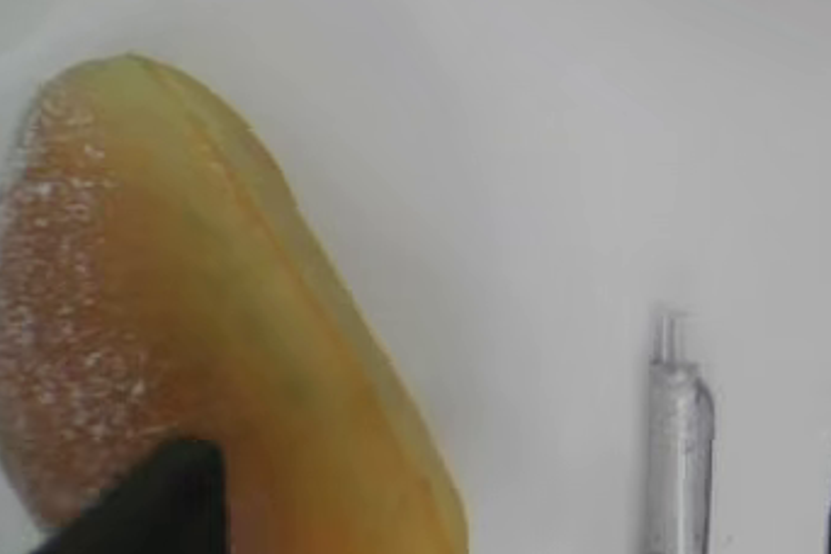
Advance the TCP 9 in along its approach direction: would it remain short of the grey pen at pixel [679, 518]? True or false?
false
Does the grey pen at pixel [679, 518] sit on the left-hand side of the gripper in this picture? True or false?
false
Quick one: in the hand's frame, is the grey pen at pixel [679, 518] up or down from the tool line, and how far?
down: 3.4 in
